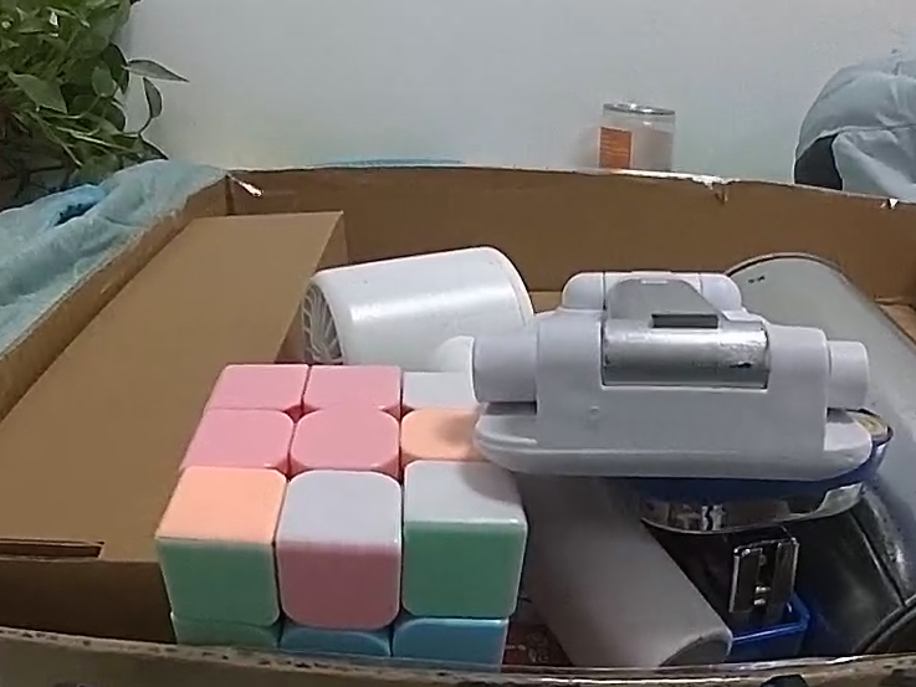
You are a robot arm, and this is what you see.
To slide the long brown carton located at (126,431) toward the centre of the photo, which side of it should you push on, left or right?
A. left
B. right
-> A
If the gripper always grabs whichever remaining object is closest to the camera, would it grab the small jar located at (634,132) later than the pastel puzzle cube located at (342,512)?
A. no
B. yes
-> B
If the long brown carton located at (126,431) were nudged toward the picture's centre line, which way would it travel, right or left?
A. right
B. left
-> A
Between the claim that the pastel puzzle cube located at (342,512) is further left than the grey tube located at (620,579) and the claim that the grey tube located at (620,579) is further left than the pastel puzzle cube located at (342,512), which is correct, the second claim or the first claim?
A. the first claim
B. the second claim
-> A
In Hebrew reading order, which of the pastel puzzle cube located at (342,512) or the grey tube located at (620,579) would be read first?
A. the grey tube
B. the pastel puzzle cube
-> A
